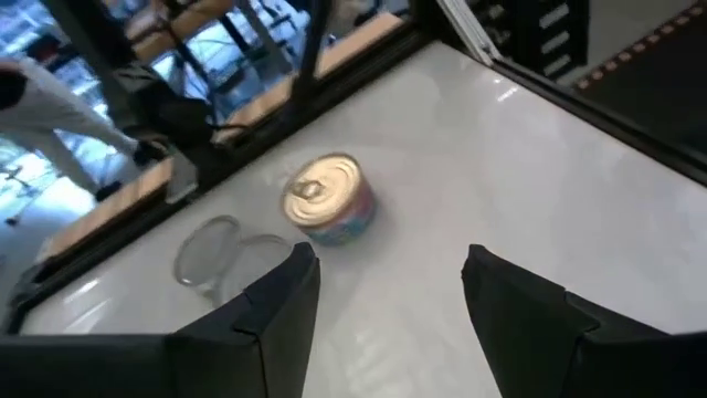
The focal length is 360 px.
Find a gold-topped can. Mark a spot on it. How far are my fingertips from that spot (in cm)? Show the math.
Where the fingertips would meet: at (390, 265), depth ≈ 11.0 cm
Gold-topped can: at (327, 197), depth ≈ 32.7 cm
Forward = object depth − fingertip depth = 32.7 − 11.0 = 21.7 cm
Right of the fingertips ≈ -3.7 cm
Down from the fingertips ≈ -2.4 cm
Straight-line distance = √(forward² + right² + down²) = √(21.7² + (-3.7)² + (-2.4)²) = 22.1 cm
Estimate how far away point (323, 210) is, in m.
0.319
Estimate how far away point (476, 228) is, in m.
0.290
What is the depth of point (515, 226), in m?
0.276
